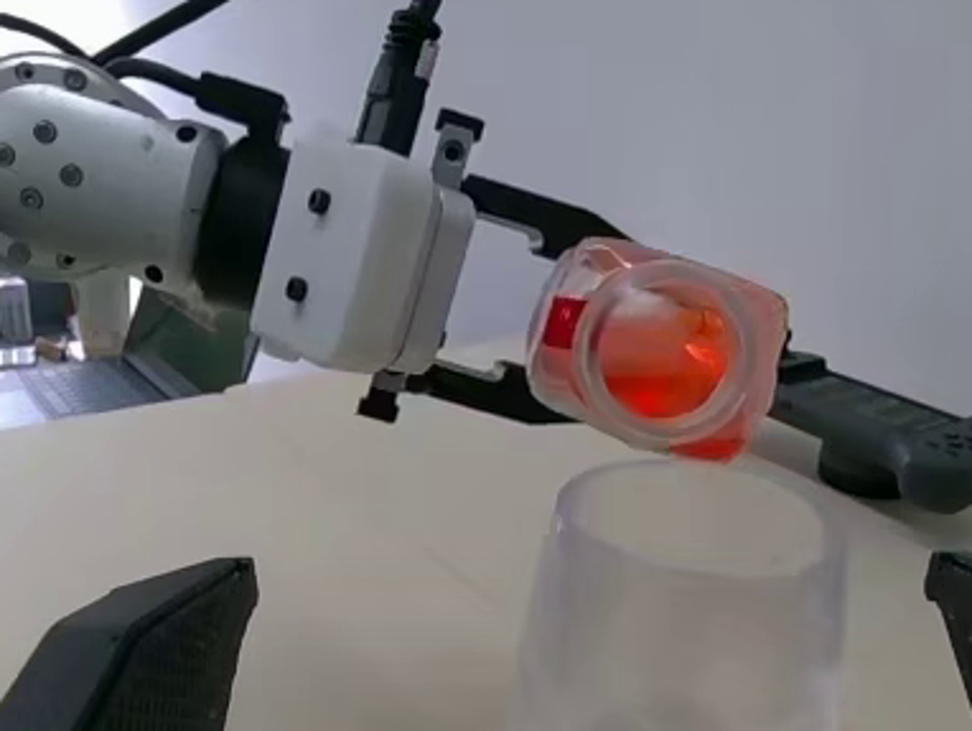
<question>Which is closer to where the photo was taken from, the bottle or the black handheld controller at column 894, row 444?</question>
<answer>The bottle.</answer>
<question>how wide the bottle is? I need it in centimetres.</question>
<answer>5.7 cm.</answer>
